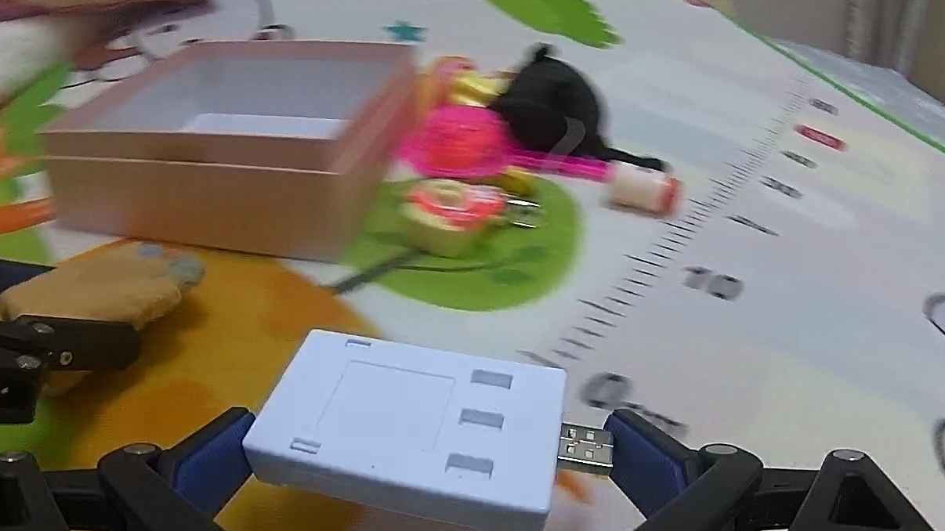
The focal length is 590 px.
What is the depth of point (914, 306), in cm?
27.1
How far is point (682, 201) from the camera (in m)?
0.357
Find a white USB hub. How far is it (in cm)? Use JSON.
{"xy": [411, 438], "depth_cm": 12.5}
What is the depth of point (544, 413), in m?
0.130
